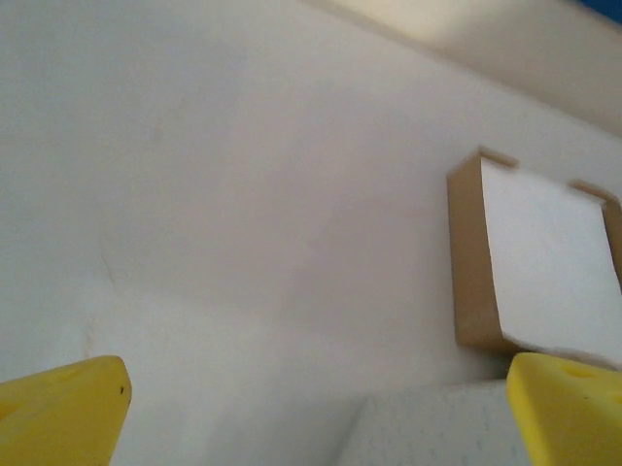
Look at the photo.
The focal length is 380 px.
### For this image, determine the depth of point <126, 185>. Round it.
I'd say 13 in.

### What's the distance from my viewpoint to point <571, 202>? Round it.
Its depth is about 17 in.

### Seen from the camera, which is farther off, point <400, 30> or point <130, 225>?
Point <400, 30>, I'd say.

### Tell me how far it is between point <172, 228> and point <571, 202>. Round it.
It comes to 17 in.

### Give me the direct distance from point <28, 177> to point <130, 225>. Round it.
Straight line: 3 in.

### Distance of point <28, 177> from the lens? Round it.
Close to 12 in.

